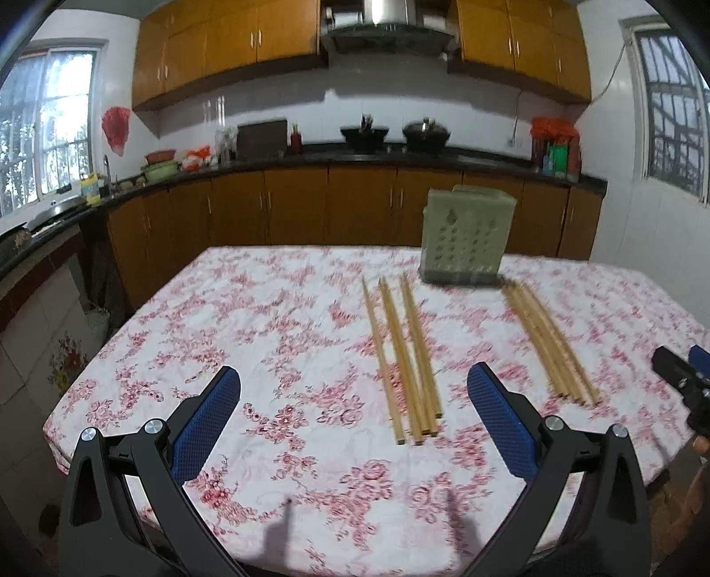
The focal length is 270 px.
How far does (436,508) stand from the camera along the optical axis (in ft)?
0.451

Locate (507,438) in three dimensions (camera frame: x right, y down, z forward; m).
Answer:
(0.051, 0.050, 0.070)

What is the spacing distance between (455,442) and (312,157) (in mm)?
1587

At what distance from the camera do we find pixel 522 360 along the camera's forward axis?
260 mm

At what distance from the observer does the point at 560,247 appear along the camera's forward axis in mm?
1494

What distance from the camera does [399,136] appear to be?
177.0 cm

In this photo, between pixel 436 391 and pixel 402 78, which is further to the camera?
pixel 402 78

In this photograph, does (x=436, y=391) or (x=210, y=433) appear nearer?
(x=210, y=433)

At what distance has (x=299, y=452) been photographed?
181mm

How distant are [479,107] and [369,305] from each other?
2.076 metres

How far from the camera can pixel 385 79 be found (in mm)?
1563

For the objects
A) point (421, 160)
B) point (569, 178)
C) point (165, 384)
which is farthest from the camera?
point (569, 178)

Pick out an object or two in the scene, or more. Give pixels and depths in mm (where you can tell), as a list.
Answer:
- table [266, 311]: 349 mm
- pale green perforated utensil holder [466, 235]: 368 mm
- black counter [311, 156]

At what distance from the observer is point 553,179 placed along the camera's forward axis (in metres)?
1.293

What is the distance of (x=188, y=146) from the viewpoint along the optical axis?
1.835 metres

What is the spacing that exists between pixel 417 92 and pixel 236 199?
1.481 meters

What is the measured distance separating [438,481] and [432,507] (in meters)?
0.023

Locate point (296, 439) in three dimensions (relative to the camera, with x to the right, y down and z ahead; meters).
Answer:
(-0.046, 0.121, 0.192)
